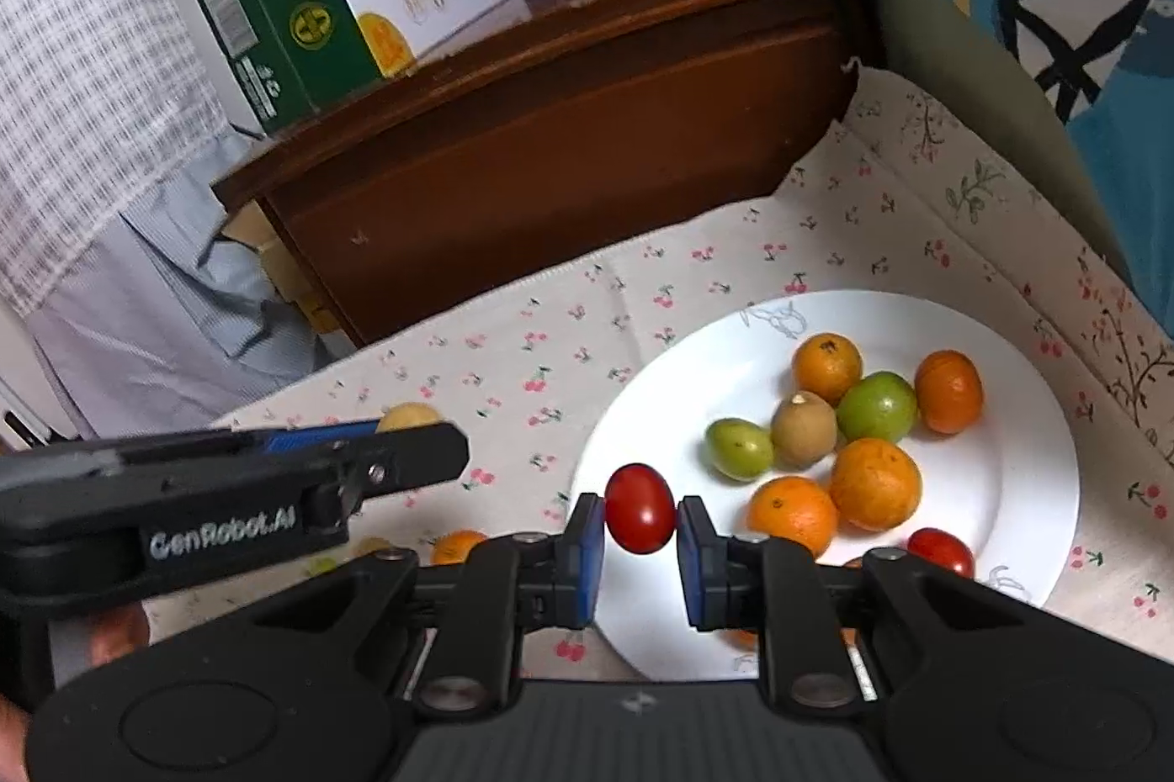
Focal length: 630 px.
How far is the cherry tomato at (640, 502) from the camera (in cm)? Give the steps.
Real size ~ 2.2 cm
Opposite edges: (640, 464), (640, 554)
Size in the image = 554 - 464 = 90 px
Depth = focal length * real size / size in the image = 630 * 2.2 / 90 = 15.4 cm
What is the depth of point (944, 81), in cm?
27.2
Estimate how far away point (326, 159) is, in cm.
38.0
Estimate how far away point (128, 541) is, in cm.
8.2
